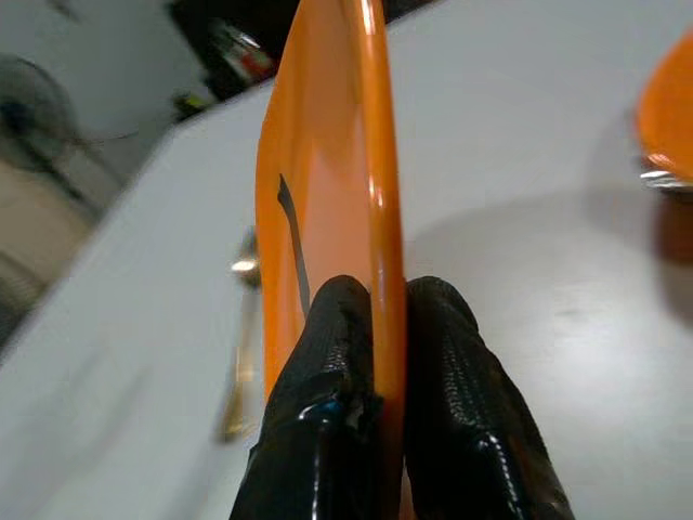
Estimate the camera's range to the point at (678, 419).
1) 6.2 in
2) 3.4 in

1

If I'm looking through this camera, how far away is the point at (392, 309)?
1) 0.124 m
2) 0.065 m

2

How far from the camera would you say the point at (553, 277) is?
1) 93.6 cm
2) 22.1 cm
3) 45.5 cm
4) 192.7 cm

2

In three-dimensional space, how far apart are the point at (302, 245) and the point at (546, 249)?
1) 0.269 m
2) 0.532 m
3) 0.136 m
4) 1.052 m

3

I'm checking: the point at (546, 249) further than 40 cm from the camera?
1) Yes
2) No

2

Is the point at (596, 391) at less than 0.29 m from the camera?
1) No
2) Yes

2

